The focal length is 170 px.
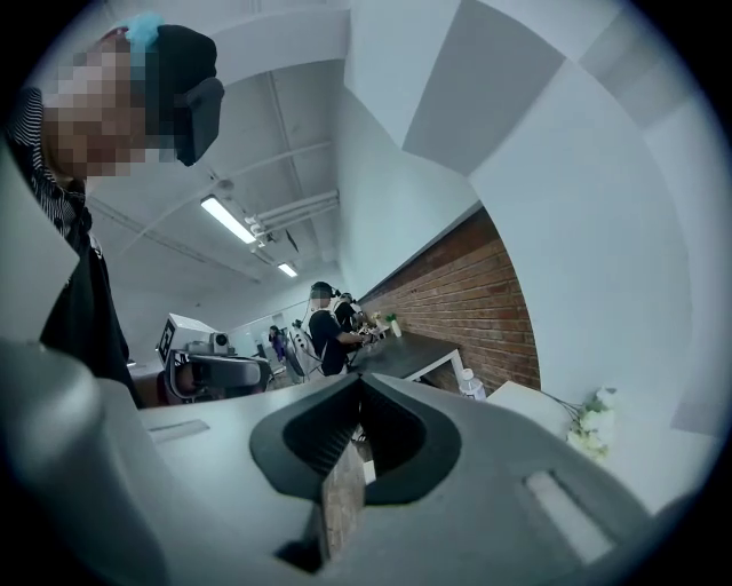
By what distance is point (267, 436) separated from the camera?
0.133 feet

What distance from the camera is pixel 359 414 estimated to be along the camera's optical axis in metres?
0.10

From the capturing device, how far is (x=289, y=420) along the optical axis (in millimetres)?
52

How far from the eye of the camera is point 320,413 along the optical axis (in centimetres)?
7.0

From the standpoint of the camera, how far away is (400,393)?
0.09 metres

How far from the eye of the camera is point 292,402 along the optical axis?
6.4 cm

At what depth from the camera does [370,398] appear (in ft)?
0.31

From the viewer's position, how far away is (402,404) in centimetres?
7.3

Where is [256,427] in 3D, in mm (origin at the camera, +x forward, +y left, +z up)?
(44, 37, -45)

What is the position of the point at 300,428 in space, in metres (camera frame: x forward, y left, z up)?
(0.055, 0.026, -0.053)

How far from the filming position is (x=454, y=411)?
0.206ft
